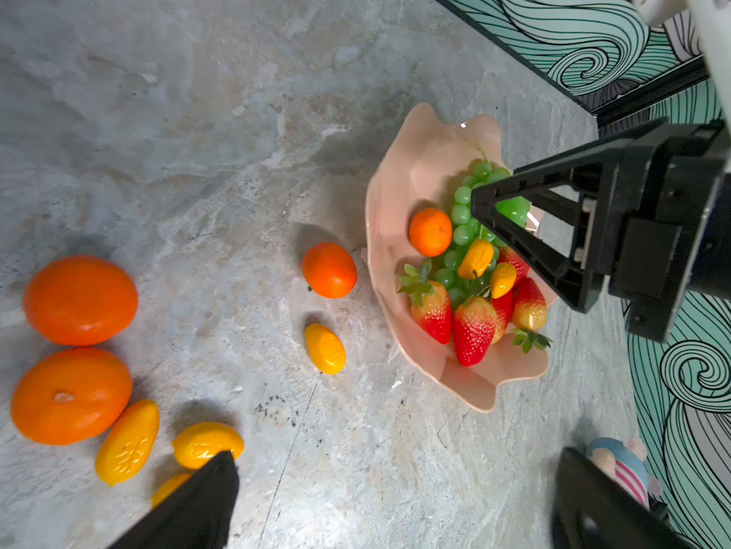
Moving the tangerine seen at (82,293) which way, left or right, would make it less off-centre in the picture? Answer in JSON.
Answer:
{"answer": "right"}
To move the tangerine seen at (82,293) toward the middle of the image, do I slide it right or left? Answer in JSON.
Answer:
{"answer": "right"}
